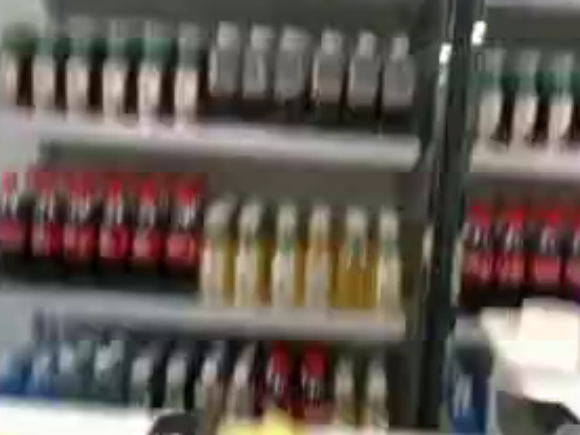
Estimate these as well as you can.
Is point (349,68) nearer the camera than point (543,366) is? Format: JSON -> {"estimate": false}
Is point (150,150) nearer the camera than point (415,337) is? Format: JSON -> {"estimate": false}
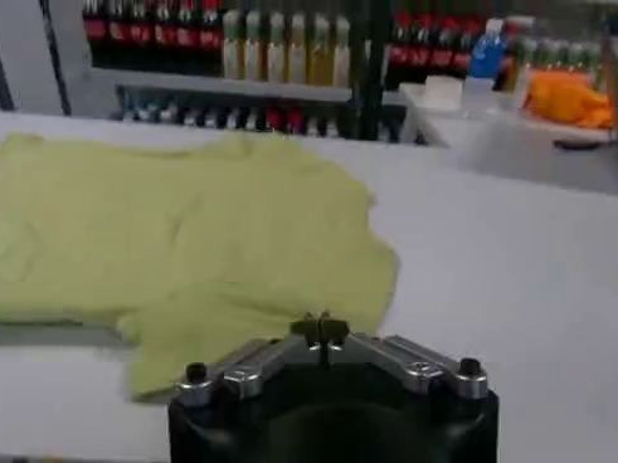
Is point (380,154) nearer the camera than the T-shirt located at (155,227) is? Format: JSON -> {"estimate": false}
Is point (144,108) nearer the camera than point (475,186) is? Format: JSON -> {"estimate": false}
